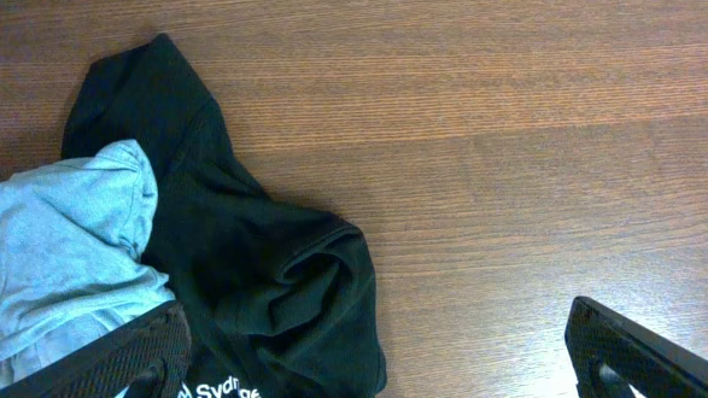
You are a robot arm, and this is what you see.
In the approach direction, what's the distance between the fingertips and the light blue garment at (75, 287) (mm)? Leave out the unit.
112
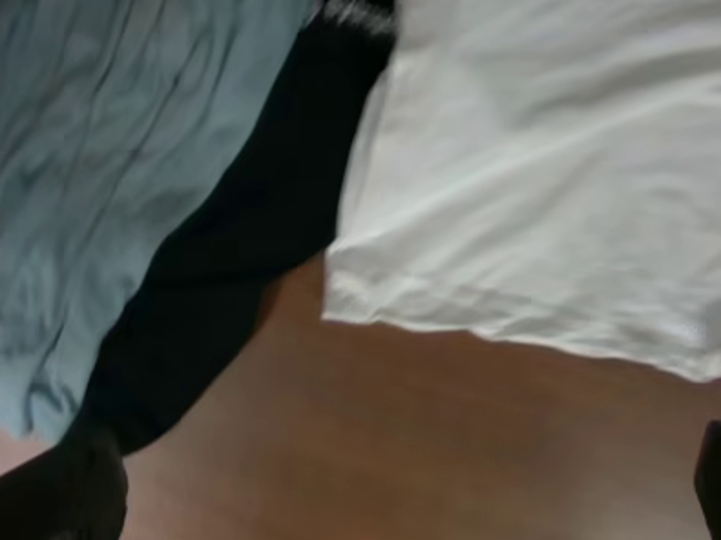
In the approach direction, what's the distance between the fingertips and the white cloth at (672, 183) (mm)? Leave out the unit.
286
